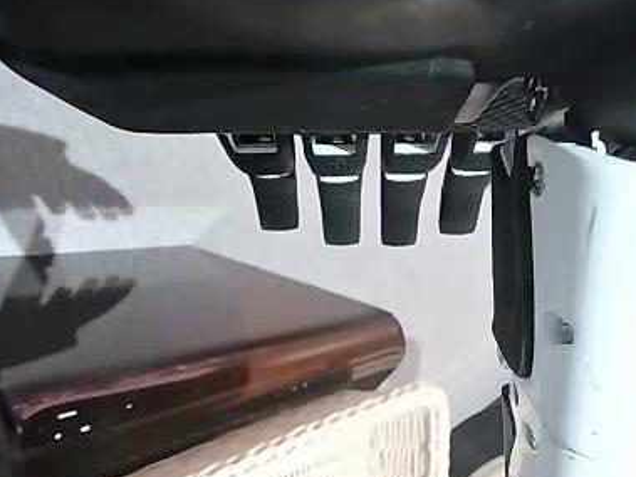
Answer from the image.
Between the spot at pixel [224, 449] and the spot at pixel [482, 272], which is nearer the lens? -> the spot at pixel [224, 449]
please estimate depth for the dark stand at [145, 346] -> 33.7 cm
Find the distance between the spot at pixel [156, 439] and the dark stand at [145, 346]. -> 5.8 cm
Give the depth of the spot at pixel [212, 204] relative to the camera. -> 67.5 cm
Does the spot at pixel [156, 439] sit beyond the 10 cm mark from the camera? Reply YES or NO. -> YES
